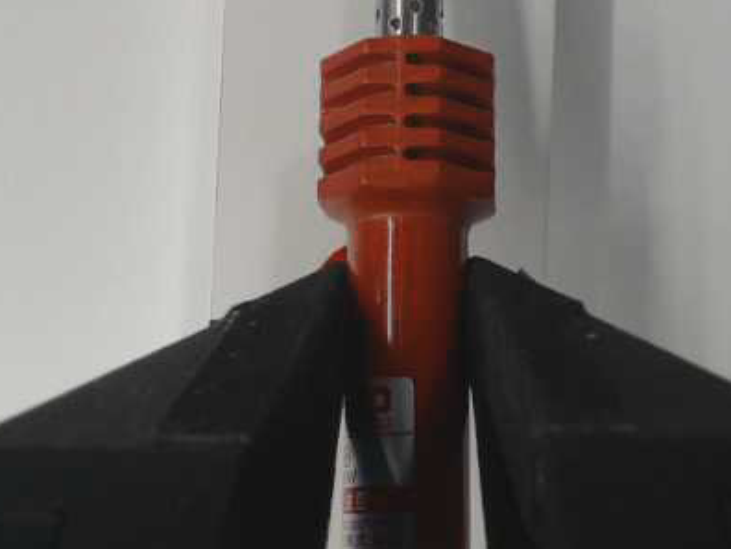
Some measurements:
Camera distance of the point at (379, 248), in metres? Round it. 0.15 m.
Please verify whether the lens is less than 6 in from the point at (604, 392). Yep.
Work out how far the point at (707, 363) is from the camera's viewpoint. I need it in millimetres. 214 mm.
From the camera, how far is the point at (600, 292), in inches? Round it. 8 in.
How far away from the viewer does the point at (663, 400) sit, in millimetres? 90 mm.
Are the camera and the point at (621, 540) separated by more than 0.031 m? Yep.
